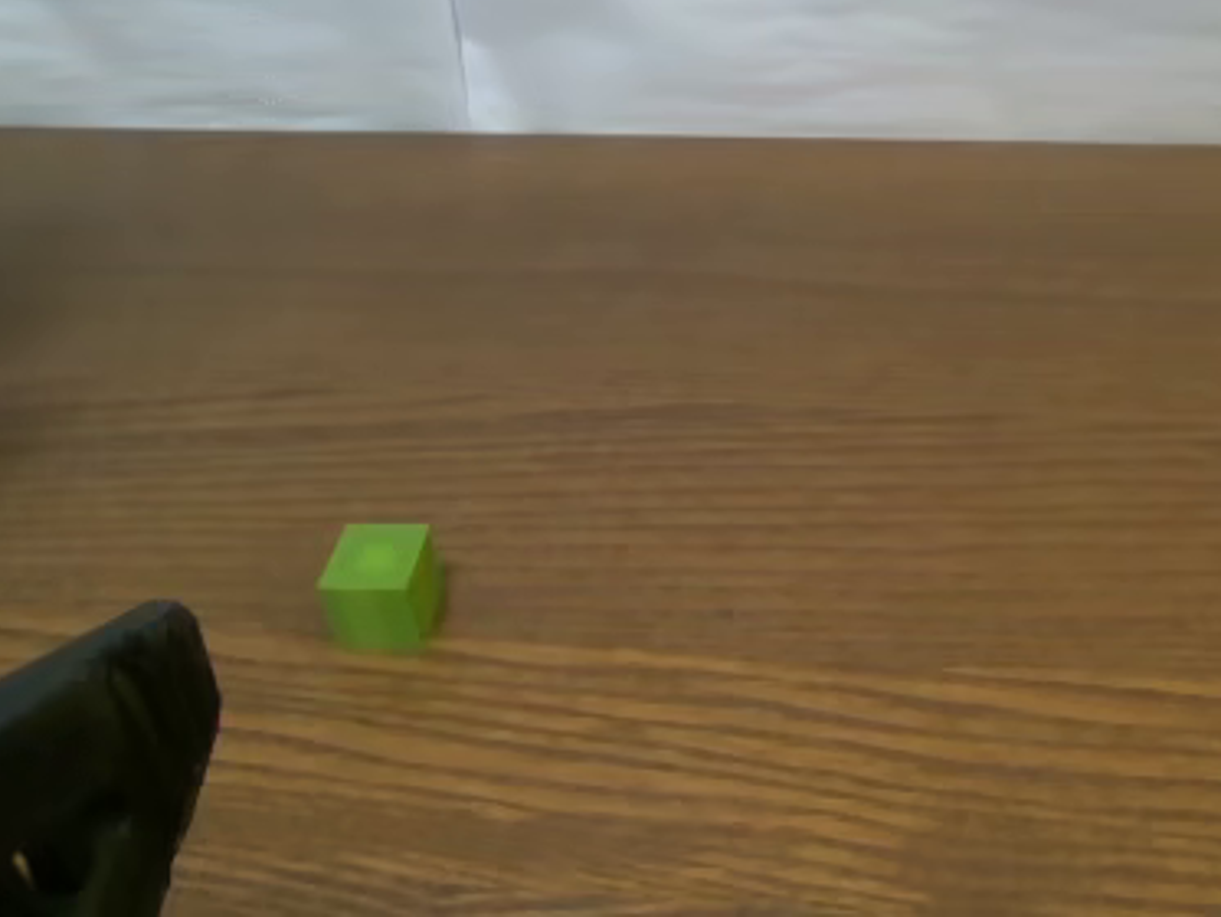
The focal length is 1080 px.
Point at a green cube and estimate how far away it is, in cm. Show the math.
Location: (381, 584)
Edges: (319, 587), (440, 587)
Apparent span = 440 - 319 = 121 px
Real span ≈ 3.4 cm
Distance = focal length · real span / apparent span = 1080 · 3.4 / 121 = 30.3 cm
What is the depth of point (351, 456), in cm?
39.7
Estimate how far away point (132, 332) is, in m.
0.474
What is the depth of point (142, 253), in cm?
53.6
